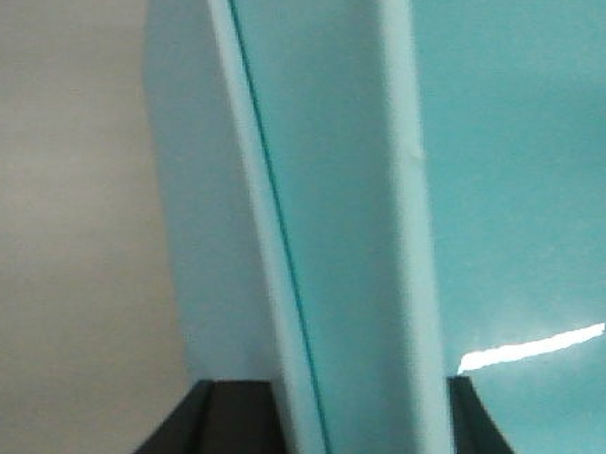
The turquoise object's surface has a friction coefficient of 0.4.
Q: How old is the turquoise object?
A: The photo can't show how old the turquoise object is, so I can't tell.
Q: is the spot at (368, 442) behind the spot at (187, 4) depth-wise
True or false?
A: False.
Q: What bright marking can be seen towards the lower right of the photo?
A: There is a thin white streak, which looks like a reflection of light.
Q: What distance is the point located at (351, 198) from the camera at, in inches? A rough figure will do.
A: The camera depth at the point located at (351, 198) is 3 inches.
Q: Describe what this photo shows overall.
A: It is a blurry close-up of smooth turquoise panels with paler edges running from top to bottom. A plain greyish-beige area fills the left side, and dark gripper parts show at the bottom.
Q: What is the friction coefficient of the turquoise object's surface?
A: Its friction coefficient is 0.4.
